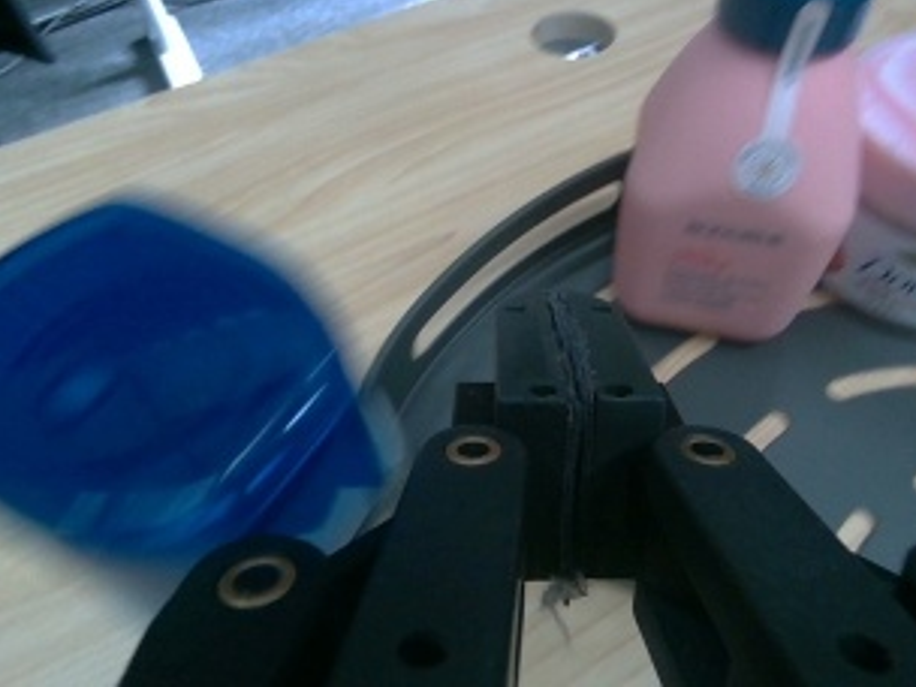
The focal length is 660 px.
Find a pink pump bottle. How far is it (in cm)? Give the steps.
Location: (742, 182)
Edge pixels: (639, 122), (858, 162)
Apparent size = √((858 − 639)² + (162 − 122)²) = 223 px
True size ≈ 6.5 cm
Distance from the camera = focal length × true size ÷ apparent size = 660 × 6.5 ÷ 223 = 19.2 cm
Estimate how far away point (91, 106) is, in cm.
141.8
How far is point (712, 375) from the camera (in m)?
0.245
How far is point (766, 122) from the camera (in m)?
0.177
